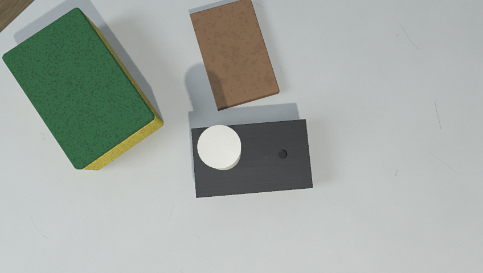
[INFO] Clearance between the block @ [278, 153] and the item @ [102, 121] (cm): 2.7
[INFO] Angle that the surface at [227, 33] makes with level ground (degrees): 0
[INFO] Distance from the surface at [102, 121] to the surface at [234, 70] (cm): 11.3
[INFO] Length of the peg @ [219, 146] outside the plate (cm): 5.9
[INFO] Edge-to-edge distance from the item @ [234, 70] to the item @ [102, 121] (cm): 4.7
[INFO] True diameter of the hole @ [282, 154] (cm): 0.7
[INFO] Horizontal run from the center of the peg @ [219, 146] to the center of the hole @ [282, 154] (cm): 4.6
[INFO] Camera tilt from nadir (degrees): 6
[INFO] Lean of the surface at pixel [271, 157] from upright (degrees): 90
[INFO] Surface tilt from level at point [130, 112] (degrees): 0
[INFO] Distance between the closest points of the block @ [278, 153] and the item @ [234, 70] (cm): 1.6
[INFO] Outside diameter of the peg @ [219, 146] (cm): 2.7
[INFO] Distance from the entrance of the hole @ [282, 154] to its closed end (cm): 0.8
